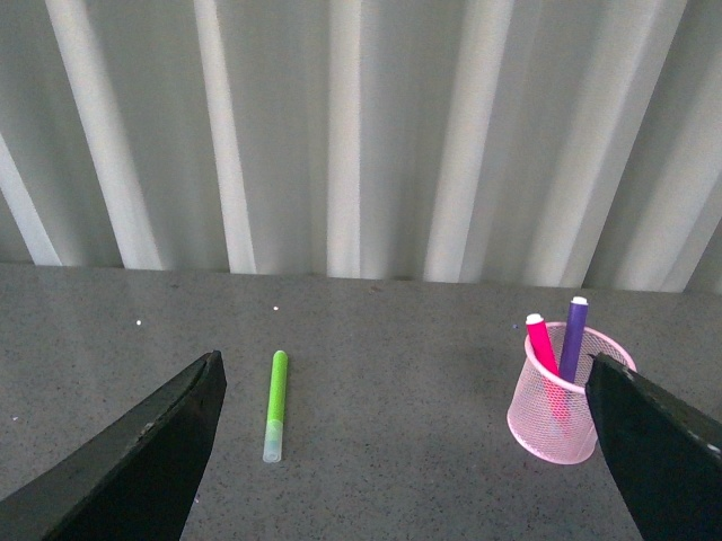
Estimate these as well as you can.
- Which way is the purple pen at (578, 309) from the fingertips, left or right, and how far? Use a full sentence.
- The lateral move that lines the hand up with the purple pen at (578, 309) is 18.5 cm right.
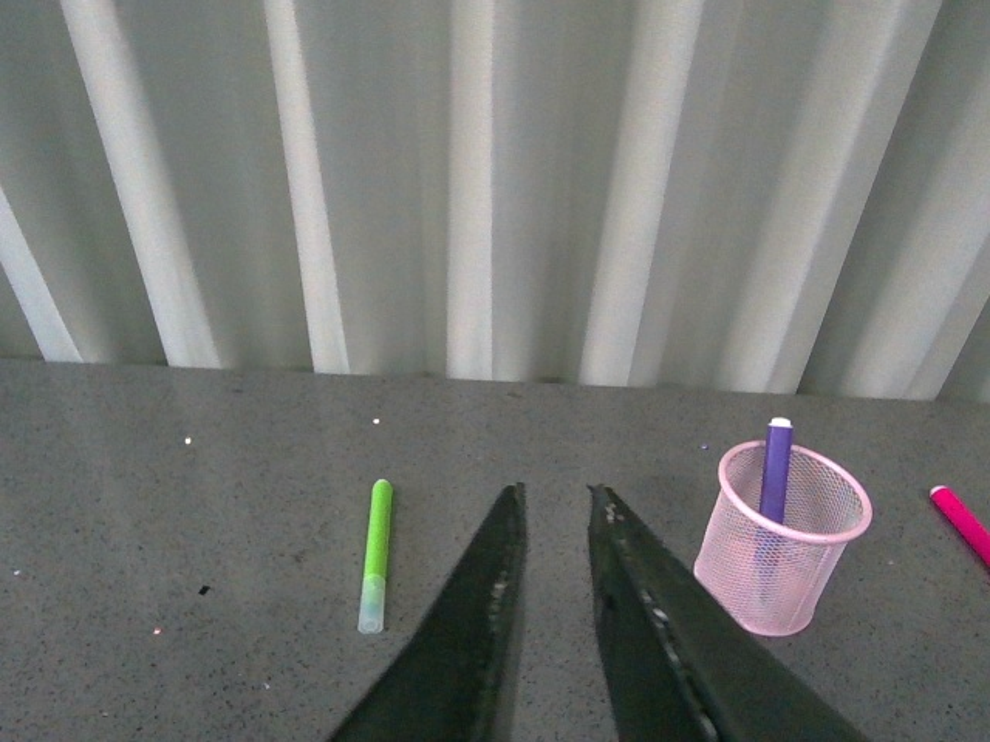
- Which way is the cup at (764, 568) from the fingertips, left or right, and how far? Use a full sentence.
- The lateral move that lines the hand up with the cup at (764, 568) is 15.7 cm right.
